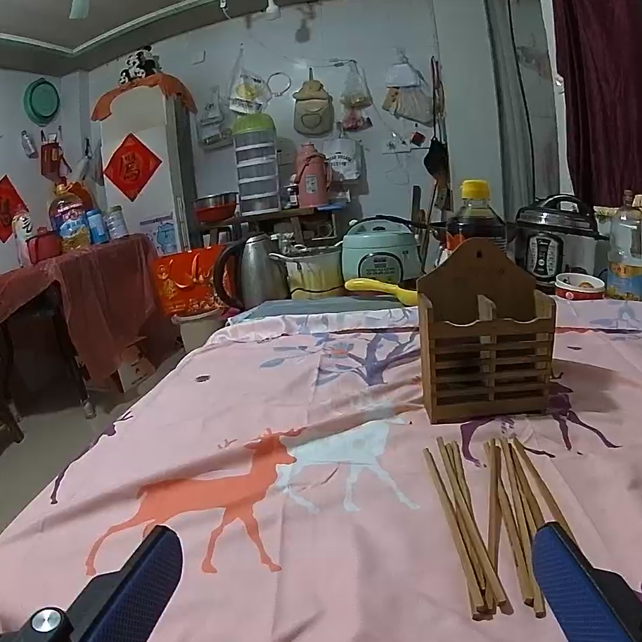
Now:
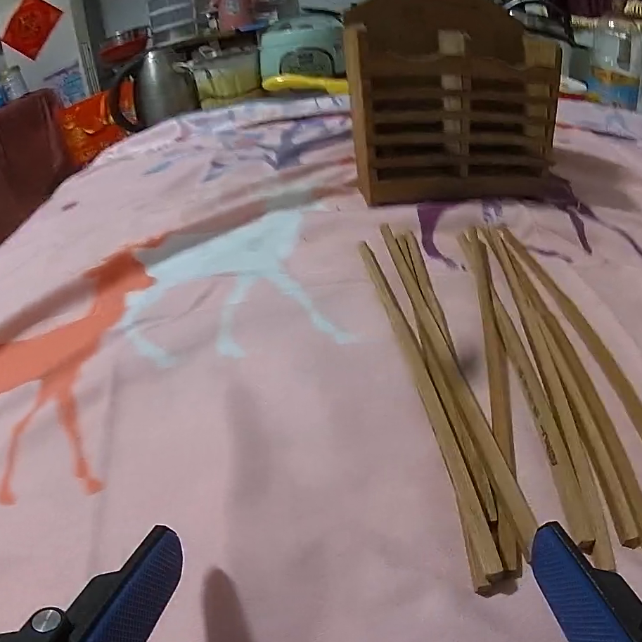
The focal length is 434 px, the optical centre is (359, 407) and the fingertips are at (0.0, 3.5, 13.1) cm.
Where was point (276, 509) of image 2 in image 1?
[379, 582]
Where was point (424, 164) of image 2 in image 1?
[467, 394]
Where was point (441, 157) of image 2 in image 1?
[477, 389]
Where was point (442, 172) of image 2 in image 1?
[478, 398]
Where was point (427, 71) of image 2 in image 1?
[469, 333]
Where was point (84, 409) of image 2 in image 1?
[263, 529]
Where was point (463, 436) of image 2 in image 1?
[472, 553]
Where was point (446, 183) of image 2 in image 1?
[480, 405]
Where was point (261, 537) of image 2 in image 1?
[372, 593]
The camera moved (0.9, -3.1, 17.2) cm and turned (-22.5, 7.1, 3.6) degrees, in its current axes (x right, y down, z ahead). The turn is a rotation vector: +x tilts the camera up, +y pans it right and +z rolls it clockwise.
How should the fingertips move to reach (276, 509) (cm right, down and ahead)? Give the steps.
Same point in image 1: (379, 582)
Lens distortion: too large to triangulate
Estimated depth ≈ 14.3 cm
Right of the camera ≈ -2.8 cm
Down from the camera ≈ 3.5 cm
From the fingertips = (right, down, depth) - fingertips = (-2.8, 3.5, 14.3) - (0.0, 3.5, 13.1) = (-2.8, 0.0, 1.2) cm
If I closed now, would that point be between the fingertips? maybe
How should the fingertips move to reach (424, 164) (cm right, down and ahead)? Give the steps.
Same point in image 1: (467, 394)
Lens distortion: too large to triangulate
Estimated depth ≈ 26.6 cm
Right of the camera ≈ 4.5 cm
Down from the camera ≈ -16.9 cm
From the fingertips = (right, down, depth) - fingertips = (4.5, -16.9, 26.6) - (0.0, 3.5, 13.1) = (4.5, -20.4, 13.5) cm
If I closed now, would that point be between the fingertips? no
